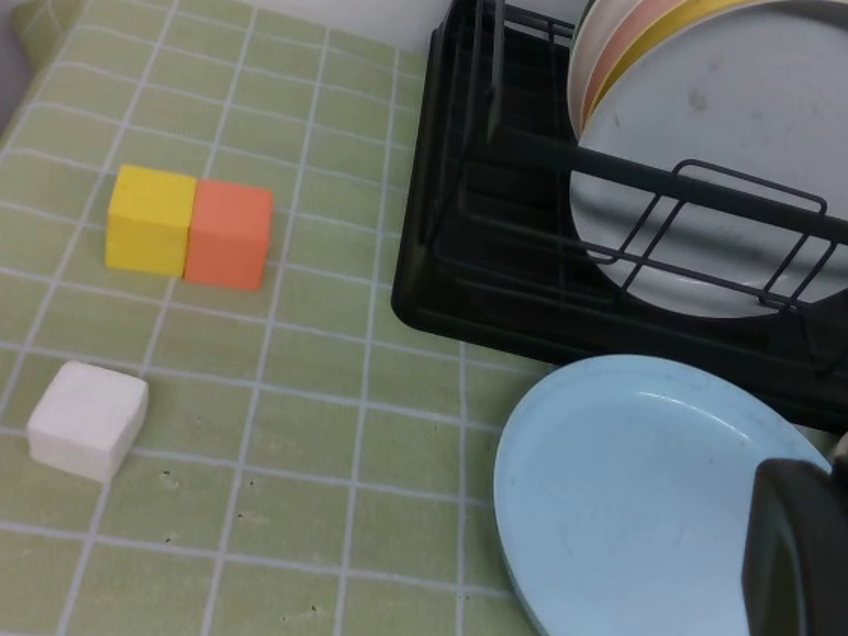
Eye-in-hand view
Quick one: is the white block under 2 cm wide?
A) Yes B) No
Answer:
B
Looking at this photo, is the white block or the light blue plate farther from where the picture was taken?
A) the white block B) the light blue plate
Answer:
B
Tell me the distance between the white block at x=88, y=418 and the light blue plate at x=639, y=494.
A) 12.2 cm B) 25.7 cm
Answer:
B
